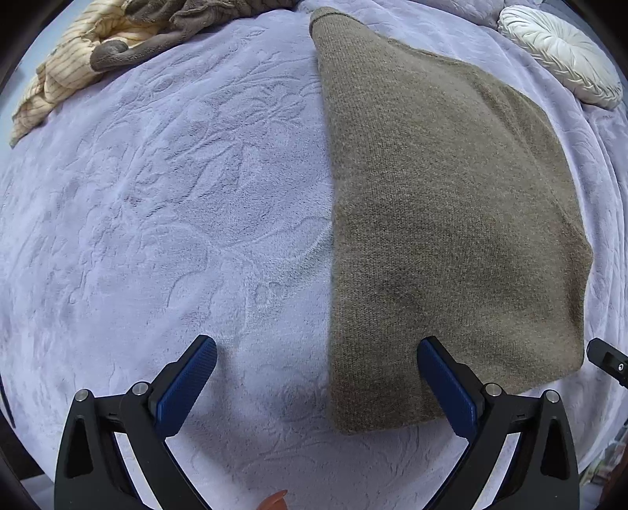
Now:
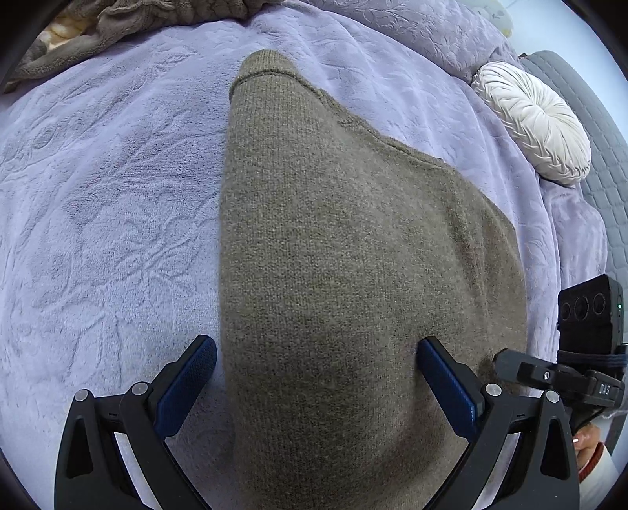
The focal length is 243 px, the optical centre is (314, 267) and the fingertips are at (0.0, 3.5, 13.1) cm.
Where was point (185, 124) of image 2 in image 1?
[281, 57]
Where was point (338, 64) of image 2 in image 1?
[373, 22]
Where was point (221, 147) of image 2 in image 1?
[309, 64]
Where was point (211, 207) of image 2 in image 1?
[310, 88]
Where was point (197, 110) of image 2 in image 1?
[286, 51]
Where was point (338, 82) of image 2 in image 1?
[376, 31]
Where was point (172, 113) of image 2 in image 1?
[270, 53]
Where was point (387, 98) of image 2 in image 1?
[416, 37]
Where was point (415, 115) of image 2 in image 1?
[442, 47]
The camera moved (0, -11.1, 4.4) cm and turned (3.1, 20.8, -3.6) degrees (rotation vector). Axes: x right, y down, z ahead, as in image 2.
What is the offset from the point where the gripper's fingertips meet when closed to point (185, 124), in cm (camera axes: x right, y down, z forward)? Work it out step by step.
Match in image 1: (281, 57)
Lens distortion: too large to triangulate
Depth ≈ 11.4 cm
Right of the camera ≈ -7.9 cm
Down from the camera ≈ -8.8 cm
From the fingertips = (right, down, depth) - fingertips = (-7.9, -8.8, 11.4) - (0.0, 3.5, 13.1) = (-7.9, -12.3, -1.7) cm
Is that point where the fingertips would close? no
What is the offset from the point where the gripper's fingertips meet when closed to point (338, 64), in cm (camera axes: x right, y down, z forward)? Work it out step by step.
Match in image 1: (373, 22)
Lens distortion: too large to triangulate
Depth ≈ 17.4 cm
Right of the camera ≈ 2.3 cm
Down from the camera ≈ -19.8 cm
From the fingertips = (right, down, depth) - fingertips = (2.3, -19.8, 17.4) - (0.0, 3.5, 13.1) = (2.3, -23.3, 4.3) cm
Is that point where the fingertips would close? no
